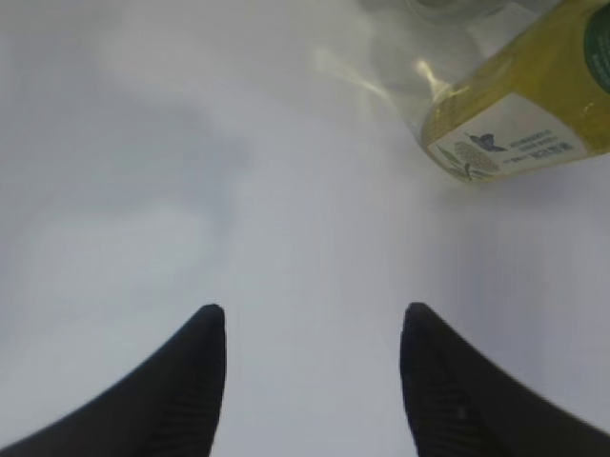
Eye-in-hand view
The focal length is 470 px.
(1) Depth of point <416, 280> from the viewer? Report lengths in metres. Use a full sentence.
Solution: Measured from the camera, point <416, 280> is 0.315 metres away.
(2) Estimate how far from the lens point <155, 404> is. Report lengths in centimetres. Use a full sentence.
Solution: Point <155, 404> has a depth from the camera of 7.5 centimetres.
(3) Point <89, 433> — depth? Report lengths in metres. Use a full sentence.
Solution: From the lens, point <89, 433> is about 0.066 metres away.
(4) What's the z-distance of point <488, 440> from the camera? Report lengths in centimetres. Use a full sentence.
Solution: The range from the camera to point <488, 440> is 6.9 centimetres.
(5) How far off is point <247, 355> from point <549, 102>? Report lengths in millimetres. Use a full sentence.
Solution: The vector from point <549, 102> to point <247, 355> has a length of 222 millimetres.
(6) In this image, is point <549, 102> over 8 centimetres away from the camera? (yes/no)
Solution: yes
